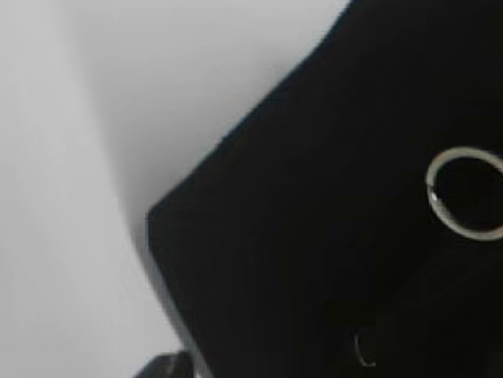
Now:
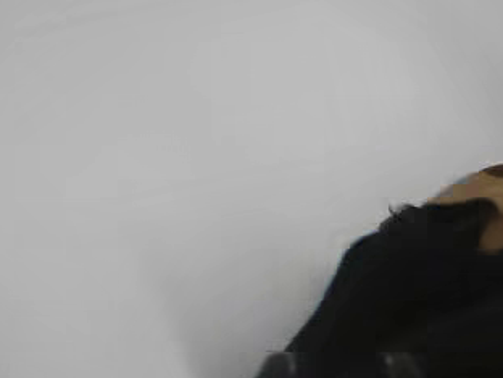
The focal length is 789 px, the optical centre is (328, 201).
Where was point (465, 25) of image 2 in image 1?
out of view
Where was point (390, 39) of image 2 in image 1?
out of view
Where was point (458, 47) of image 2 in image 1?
out of view
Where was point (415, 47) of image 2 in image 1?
out of view
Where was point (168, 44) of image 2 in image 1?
out of view
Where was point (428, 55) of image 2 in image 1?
out of view
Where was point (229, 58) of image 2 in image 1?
out of view
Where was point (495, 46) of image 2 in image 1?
out of view
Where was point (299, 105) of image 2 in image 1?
out of view
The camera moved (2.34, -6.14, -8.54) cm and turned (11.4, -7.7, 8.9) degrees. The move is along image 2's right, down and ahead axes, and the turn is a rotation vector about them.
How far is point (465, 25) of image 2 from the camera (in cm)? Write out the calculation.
In image 1: out of view, so can't triangulate
Depth by eye ≈ 51.1 cm
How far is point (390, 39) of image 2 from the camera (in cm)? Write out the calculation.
In image 1: out of view, so can't triangulate
Depth by eye ≈ 49.0 cm
